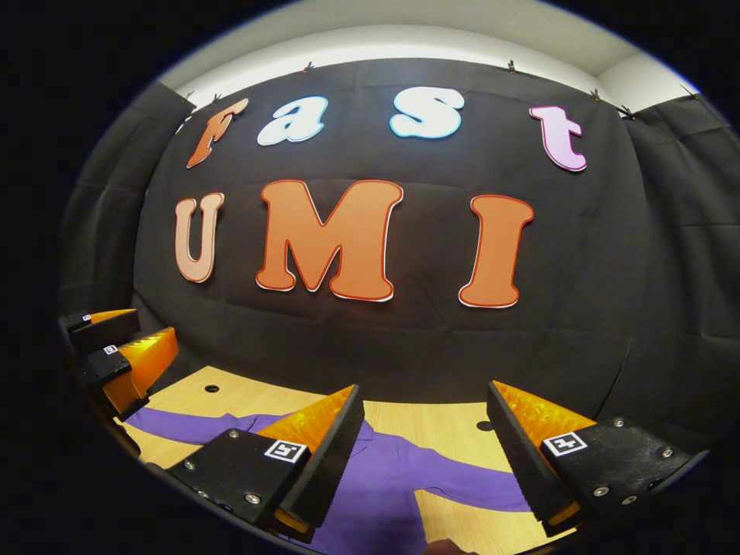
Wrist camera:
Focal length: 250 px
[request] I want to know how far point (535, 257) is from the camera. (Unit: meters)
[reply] 0.492
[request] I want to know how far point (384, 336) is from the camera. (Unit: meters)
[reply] 0.590
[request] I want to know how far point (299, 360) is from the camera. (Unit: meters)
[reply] 0.649
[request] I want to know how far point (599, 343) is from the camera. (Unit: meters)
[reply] 0.485
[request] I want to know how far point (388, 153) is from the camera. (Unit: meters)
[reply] 0.498
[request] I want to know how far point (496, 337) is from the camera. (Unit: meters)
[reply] 0.549
